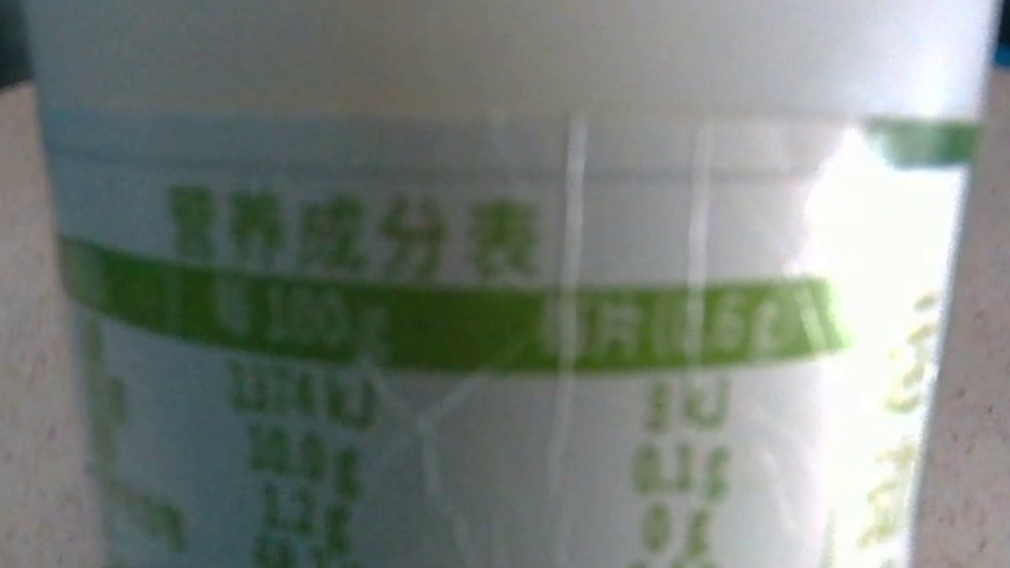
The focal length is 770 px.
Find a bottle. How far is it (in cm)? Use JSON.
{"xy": [507, 155], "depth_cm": 4.3}
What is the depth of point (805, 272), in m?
0.046
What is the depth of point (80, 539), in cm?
25.7
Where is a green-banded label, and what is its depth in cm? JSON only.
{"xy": [327, 323], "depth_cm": 4.5}
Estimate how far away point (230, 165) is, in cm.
4.5
